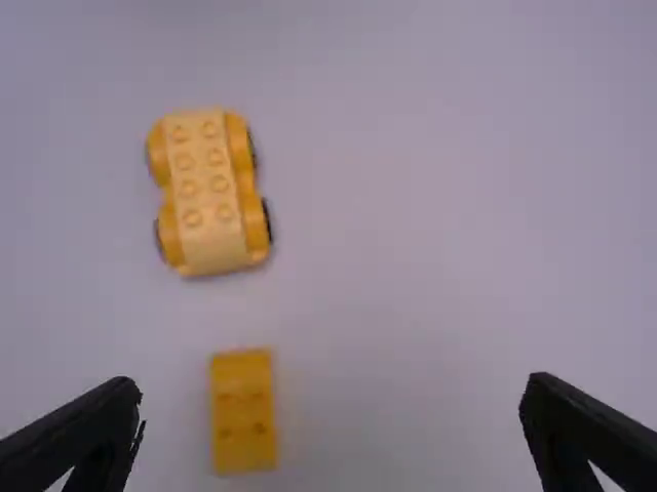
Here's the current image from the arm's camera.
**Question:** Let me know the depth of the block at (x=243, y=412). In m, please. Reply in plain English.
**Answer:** 0.208 m or so.

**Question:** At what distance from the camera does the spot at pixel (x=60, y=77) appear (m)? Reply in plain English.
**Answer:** It's about 0.254 m away.

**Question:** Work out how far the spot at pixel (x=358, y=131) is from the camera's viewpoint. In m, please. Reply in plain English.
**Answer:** Approximately 0.273 m.

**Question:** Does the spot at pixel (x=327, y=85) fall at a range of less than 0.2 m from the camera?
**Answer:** No.

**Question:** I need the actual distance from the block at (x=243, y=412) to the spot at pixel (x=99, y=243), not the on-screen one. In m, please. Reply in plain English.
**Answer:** 0.132 m or so.

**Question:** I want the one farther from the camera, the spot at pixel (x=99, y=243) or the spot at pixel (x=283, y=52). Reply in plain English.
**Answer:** The spot at pixel (x=283, y=52) is further.

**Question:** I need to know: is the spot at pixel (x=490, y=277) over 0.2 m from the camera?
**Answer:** Yes.

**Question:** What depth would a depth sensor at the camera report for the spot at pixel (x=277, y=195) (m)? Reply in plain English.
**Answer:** 0.257 m, roughly.

